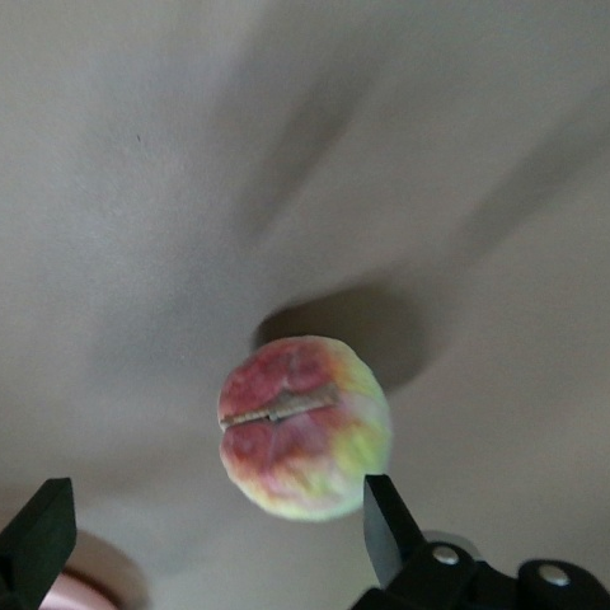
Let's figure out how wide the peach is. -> 6.6 cm.
